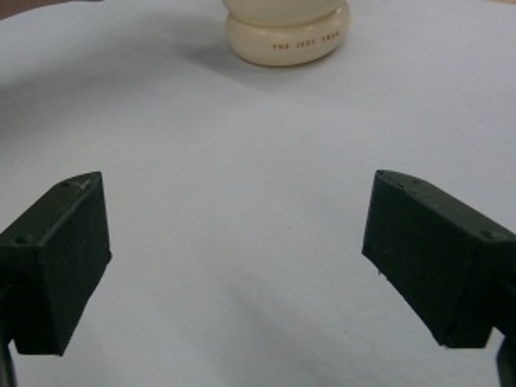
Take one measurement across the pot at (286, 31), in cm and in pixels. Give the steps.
Real span ≈ 9.3 cm
Edges: (227, 33), (345, 33)
Span in the image = 345 - 227 = 118 px
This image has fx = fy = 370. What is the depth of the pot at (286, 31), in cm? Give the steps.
Depth = focal length · real span / span in the image = 370 · 9.3 / 118 = 29.2 cm
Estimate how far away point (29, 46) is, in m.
0.41
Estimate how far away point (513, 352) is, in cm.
6.6
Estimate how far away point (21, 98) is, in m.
0.33
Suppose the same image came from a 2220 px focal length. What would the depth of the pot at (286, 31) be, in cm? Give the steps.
Depth = focal length · real span / span in the image = 2220 · 9.3 / 118 = 175.0 cm
